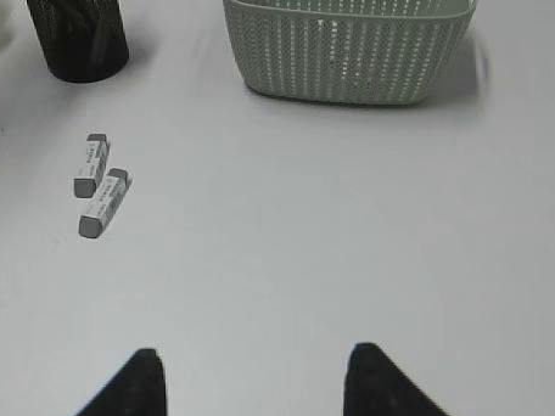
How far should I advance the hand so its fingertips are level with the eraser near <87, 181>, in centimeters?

Around 33.9 centimeters to go.

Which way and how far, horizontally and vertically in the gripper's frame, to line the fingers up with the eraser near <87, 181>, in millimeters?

It's 122 millimeters to the left and 52 millimeters down.

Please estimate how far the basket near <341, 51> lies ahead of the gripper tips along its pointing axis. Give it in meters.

0.384 meters from the fingertips.

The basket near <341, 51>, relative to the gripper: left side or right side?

Right, judging by the image.

